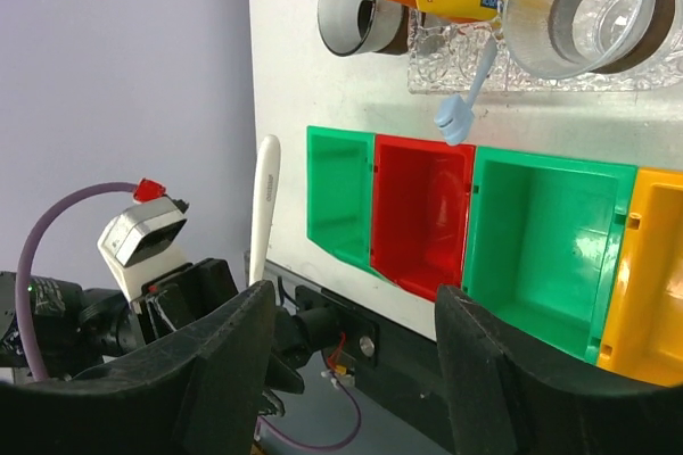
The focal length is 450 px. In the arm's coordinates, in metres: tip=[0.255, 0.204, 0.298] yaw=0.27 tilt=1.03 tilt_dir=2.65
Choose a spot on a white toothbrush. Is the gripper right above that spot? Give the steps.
White toothbrush: pixel (269, 150)
Going straight down, the gripper lands at: (618, 214)
Gap right in the picture ≈ -0.136 m
Gap up in the picture ≈ 0.039 m
Picture right, in the arm's axes = (cos(yaw), sin(yaw)) = (cos(0.27), sin(0.27)) = (0.964, 0.267)
Picture up, in the arm's axes = (-sin(yaw), cos(yaw)) = (-0.267, 0.964)
Move = gap right × picture right + gap up × picture up = -0.136 × (0.964, 0.267) + 0.039 × (-0.267, 0.964) = (-0.142, 0.001) m
New position = tip + move = (0.255, 0.204) + (-0.142, 0.001) = (0.113, 0.205) m
Distance to move = √((-0.142)² + 0.001²) = 0.142 m
Lined up (within 0.02 m)? 0.142 ≥ 0.02, so no
